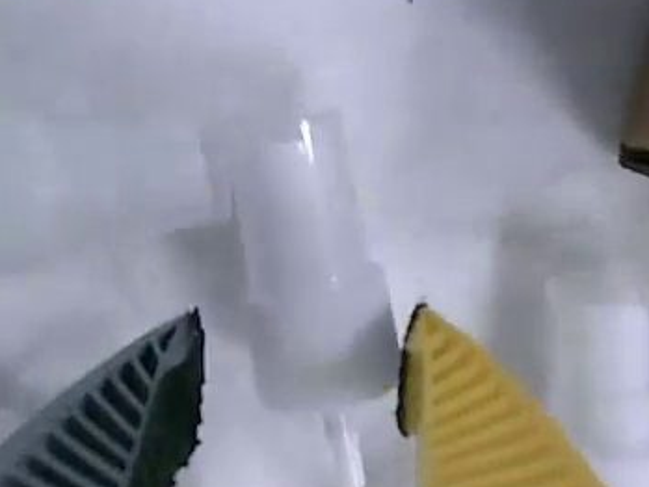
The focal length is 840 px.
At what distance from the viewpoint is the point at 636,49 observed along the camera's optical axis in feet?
0.49

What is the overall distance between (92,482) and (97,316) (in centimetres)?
4.9

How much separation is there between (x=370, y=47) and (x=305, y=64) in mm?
11

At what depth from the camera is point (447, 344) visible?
0.394 feet

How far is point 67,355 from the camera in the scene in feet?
0.46

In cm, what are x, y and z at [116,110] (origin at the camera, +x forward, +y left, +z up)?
(13.2, 3.3, 2.1)

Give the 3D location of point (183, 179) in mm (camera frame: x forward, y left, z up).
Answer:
(130, 22, 10)

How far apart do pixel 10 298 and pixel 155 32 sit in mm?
50

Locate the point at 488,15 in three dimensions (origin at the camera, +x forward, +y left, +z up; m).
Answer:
(0.140, -0.027, 0.037)

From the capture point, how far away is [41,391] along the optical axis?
14.2cm

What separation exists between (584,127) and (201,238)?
0.07m

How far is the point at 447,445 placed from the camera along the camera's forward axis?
0.10 m

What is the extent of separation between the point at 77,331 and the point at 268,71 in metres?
0.05

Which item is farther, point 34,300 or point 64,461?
point 34,300

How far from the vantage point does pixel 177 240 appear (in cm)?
13.9

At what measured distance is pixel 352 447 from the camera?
0.15 m

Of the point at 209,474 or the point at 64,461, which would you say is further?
the point at 209,474

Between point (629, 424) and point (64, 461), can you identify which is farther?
point (629, 424)

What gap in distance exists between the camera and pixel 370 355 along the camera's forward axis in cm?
13.1

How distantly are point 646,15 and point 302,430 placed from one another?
0.09 m

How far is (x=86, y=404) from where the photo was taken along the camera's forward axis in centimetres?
10.6
